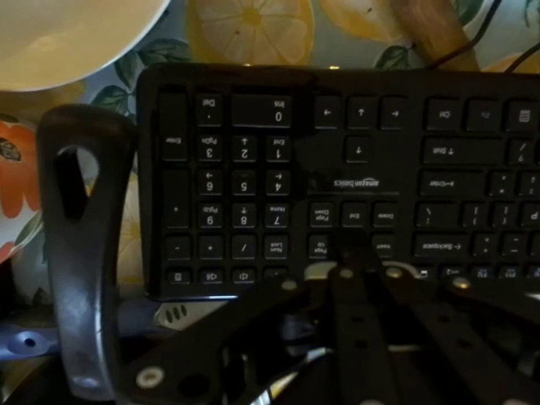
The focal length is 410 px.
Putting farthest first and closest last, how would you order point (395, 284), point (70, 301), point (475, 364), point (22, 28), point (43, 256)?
point (43, 256) → point (22, 28) → point (70, 301) → point (395, 284) → point (475, 364)

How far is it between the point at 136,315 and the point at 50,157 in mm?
148

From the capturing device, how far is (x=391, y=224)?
24.6cm

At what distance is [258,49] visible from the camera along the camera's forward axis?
0.815 feet

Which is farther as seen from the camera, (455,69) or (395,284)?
(455,69)

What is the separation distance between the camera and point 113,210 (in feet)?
0.537

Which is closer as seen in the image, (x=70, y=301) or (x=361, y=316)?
(x=361, y=316)

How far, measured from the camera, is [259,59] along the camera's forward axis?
250mm

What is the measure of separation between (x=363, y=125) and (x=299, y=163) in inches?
1.64

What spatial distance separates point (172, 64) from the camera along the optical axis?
0.224 m

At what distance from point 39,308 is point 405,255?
24.8 centimetres

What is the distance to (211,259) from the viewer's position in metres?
0.245

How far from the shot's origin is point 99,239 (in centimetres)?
16.5

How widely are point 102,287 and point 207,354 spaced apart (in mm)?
101

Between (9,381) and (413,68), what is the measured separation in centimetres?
36.6

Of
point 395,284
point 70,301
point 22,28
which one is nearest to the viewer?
point 395,284

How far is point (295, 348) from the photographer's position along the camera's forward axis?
0.404ft

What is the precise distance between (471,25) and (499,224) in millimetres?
121

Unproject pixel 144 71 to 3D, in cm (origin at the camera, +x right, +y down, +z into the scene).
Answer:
(-6.7, -7.0, 22.3)

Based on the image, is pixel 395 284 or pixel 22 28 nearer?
pixel 395 284

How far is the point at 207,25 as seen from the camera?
24.4 cm

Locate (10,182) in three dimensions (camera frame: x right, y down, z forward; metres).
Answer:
(-0.128, -0.010, 0.205)

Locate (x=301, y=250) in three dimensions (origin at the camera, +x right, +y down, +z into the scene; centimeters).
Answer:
(1.9, 2.9, 24.8)
